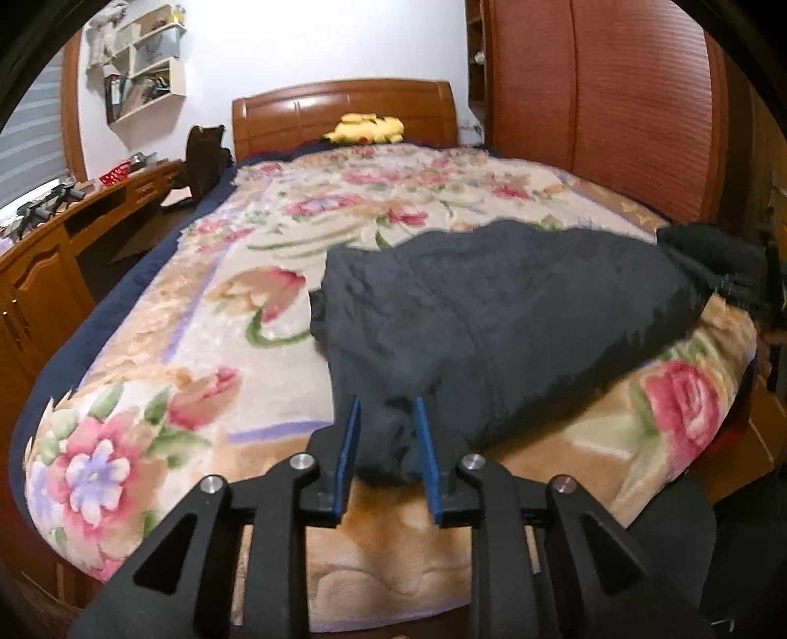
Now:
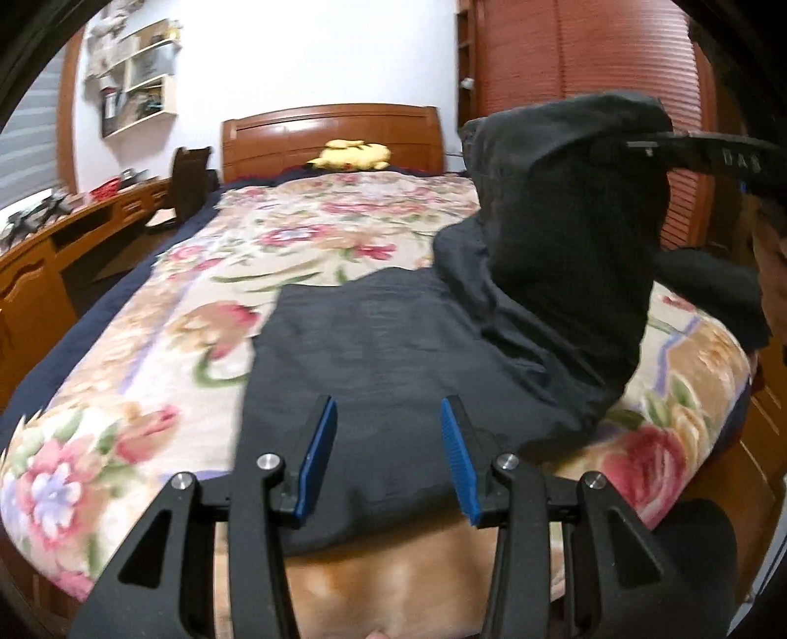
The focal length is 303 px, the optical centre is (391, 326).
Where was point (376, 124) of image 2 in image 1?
[388, 98]
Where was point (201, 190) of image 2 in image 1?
[216, 167]
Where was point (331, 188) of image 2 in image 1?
[349, 161]
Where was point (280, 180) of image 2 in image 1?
[295, 154]
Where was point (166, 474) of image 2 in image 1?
[236, 434]
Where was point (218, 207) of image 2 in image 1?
[234, 183]
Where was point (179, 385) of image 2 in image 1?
[232, 347]
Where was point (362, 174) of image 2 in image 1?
[378, 147]
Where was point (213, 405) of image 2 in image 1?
[275, 363]
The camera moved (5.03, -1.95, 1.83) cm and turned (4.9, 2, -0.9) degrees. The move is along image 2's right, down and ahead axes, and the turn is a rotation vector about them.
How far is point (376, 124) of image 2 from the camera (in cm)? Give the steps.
Same point in image 1: (388, 98)
Lens distortion: too large to triangulate
Estimated depth: about 166.9 cm
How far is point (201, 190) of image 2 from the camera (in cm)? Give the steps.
Same point in image 1: (216, 167)
Lens distortion: too large to triangulate
Estimated depth: about 121.8 cm
